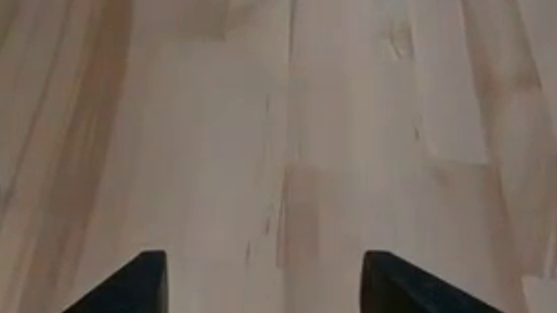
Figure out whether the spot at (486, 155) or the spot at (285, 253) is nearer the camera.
The spot at (285, 253), by the look of it.
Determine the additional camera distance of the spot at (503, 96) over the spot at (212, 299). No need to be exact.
131 millimetres farther.
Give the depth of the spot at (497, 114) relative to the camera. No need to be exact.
473 millimetres, roughly.
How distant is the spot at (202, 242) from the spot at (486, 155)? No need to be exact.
About 201 millimetres.
